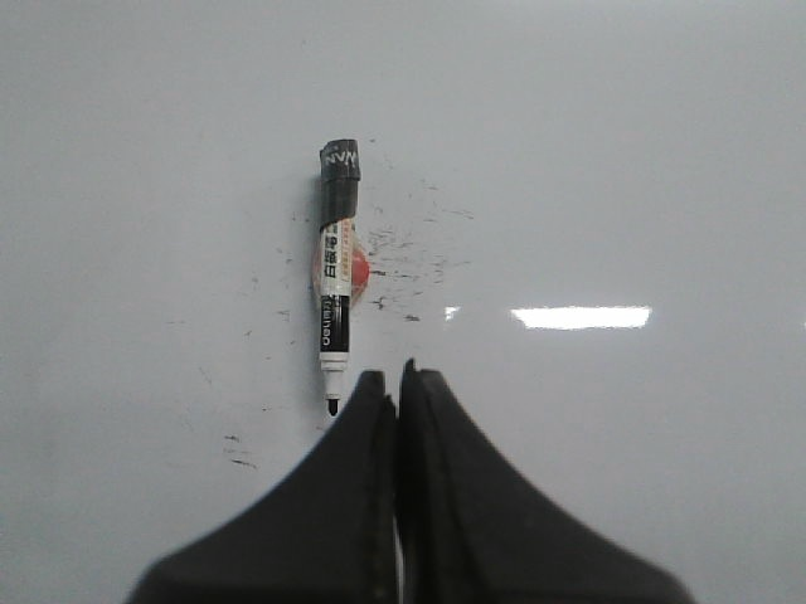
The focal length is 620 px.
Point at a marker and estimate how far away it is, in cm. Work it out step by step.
Position in the image: (340, 154)
Edge pixels: (340, 140), (340, 398)
Apparent size = 398 - 140 = 258 px
Physical size ≈ 13.0 cm
Distance = focal length · physical size / apparent size = 620 · 13.0 / 258 = 31.2 cm
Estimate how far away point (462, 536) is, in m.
0.07
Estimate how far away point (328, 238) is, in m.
0.31
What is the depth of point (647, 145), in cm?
34.7
